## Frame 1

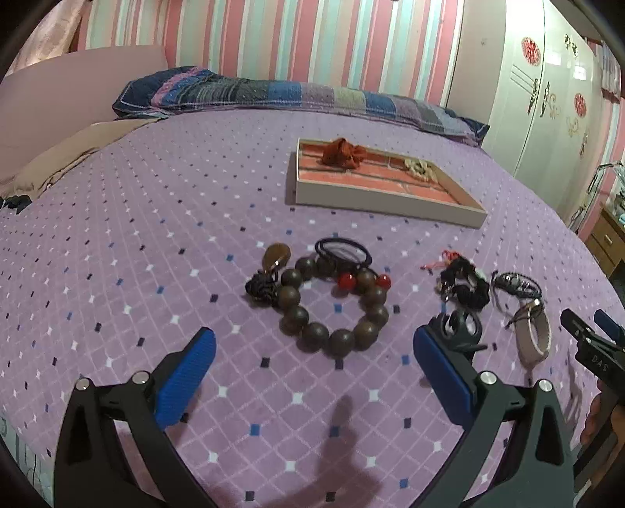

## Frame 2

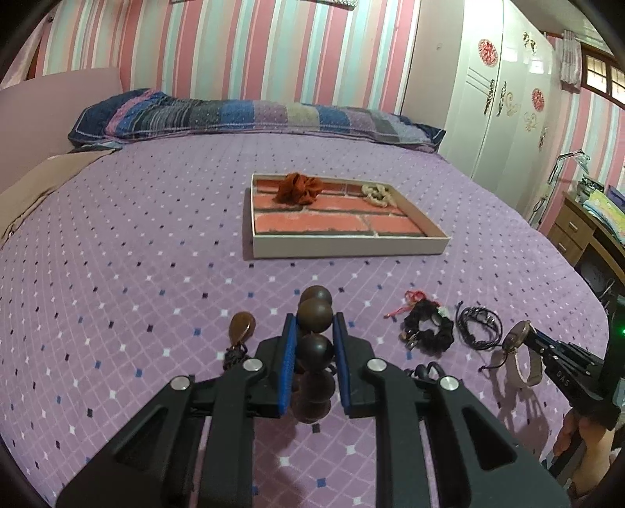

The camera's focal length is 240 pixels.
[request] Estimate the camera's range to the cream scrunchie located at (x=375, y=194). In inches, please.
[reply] 20.5
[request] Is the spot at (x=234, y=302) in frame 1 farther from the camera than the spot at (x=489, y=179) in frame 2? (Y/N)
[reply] N
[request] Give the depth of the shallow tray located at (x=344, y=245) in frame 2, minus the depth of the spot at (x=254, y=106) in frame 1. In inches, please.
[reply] -25.2
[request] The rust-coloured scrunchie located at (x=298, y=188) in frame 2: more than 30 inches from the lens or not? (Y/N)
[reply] N
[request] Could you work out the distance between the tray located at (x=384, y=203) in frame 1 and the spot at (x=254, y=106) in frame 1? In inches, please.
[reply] 39.1
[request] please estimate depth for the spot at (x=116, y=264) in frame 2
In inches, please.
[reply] 9.9
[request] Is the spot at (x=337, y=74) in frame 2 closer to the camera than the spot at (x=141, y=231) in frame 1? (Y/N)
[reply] N
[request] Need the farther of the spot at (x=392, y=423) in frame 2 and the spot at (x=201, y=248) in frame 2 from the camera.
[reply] spot at (x=201, y=248) in frame 2
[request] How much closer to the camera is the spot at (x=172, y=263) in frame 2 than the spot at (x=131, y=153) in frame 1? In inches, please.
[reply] 7.1
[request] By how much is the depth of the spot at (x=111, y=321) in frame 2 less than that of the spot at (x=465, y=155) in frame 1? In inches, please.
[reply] 24.8
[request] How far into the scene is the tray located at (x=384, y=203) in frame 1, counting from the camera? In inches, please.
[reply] 12.5
